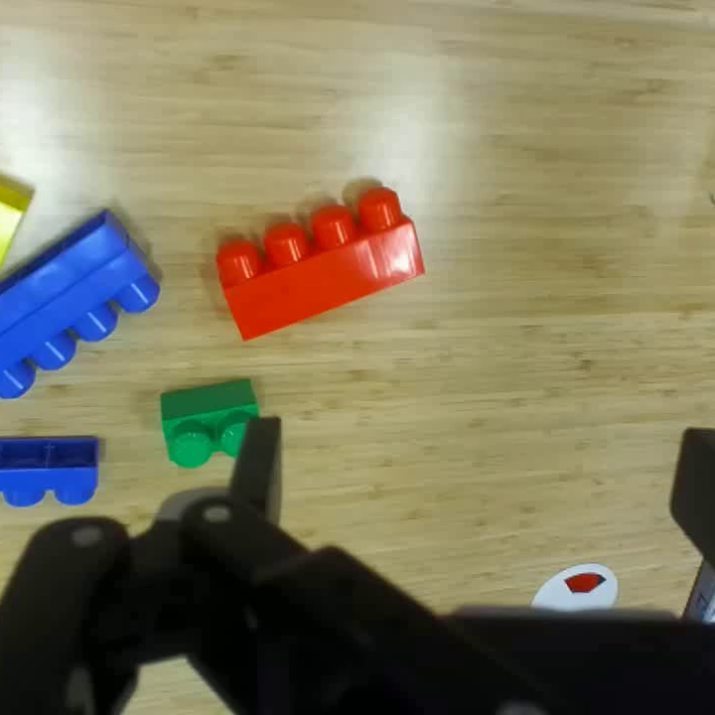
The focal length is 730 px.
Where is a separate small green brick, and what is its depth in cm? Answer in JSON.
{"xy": [206, 403], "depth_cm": 47.9}
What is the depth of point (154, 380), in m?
0.500
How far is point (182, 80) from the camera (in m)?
0.420
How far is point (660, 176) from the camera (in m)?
0.536
